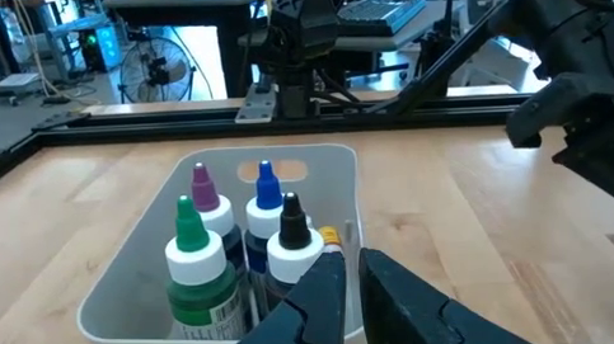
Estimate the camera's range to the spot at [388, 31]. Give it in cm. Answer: 77.8
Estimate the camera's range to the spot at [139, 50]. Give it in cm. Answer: 315.6
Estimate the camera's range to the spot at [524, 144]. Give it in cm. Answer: 25.1
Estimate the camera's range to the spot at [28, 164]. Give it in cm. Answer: 53.0
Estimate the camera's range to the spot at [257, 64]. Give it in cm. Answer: 55.3
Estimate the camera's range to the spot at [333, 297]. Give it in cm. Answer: 7.6
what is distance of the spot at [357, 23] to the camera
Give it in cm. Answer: 79.9
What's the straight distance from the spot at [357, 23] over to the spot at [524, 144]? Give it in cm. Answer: 61.1
